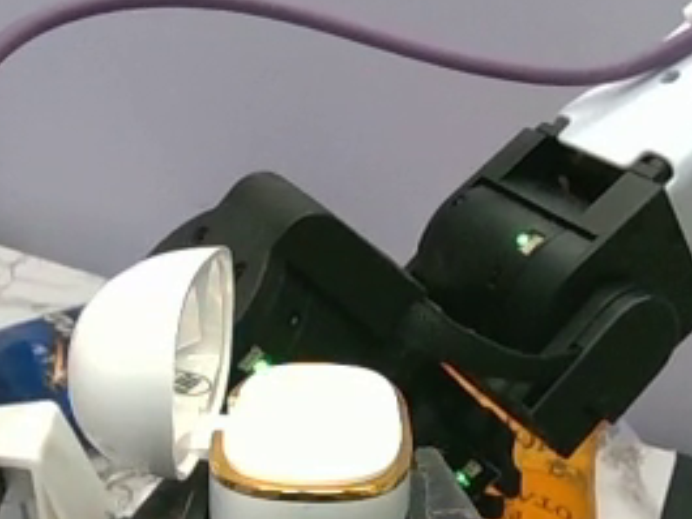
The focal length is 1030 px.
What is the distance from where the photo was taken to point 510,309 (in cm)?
30.0

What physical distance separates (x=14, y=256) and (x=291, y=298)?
760 millimetres

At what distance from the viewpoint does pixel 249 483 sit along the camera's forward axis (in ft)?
0.340

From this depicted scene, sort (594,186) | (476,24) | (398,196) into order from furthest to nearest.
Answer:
(398,196), (476,24), (594,186)

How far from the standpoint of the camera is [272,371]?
0.421 feet

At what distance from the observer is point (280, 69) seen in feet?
2.868

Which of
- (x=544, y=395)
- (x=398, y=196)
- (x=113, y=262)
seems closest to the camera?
(x=544, y=395)

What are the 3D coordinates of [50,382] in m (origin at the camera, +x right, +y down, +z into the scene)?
(-0.194, 0.081, 0.672)

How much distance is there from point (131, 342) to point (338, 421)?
0.081 feet

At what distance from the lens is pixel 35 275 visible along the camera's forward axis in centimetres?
92.9

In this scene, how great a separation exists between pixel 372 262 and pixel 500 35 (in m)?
0.559

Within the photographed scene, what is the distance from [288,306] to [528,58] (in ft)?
1.889

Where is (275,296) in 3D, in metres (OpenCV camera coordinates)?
(-0.018, 0.009, 0.257)

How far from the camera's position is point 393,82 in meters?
0.837

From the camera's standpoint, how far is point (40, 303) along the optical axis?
876mm

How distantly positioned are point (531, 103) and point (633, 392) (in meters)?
0.523

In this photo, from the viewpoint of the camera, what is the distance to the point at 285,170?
35.48 inches

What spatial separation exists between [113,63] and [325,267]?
0.725 m

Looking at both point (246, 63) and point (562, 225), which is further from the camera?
point (246, 63)

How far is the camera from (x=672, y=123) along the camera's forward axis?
313 millimetres

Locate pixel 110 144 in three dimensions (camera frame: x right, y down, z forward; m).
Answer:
(-0.218, -0.105, 0.966)

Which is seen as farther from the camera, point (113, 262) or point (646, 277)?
point (113, 262)

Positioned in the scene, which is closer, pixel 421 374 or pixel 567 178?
pixel 421 374
